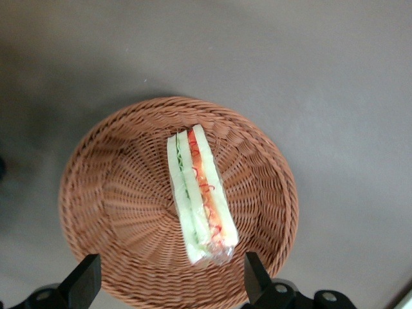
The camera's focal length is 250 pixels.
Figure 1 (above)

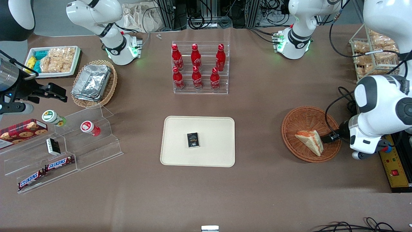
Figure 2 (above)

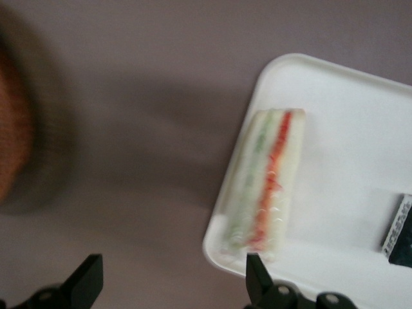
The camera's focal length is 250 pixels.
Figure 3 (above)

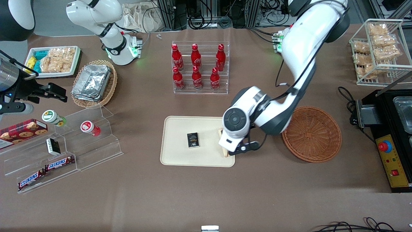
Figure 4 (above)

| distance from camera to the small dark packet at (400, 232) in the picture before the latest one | 9.8 inches |
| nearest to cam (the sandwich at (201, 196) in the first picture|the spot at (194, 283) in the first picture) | The sandwich at (201, 196) in the first picture |
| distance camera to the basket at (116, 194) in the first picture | 13.3 inches |
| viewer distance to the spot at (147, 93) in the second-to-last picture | 11.2 inches |
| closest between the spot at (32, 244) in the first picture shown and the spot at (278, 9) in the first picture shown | The spot at (278, 9) in the first picture shown |
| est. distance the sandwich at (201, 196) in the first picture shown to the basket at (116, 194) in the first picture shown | 5.7 inches |
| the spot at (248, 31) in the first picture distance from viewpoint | 11.9 inches |
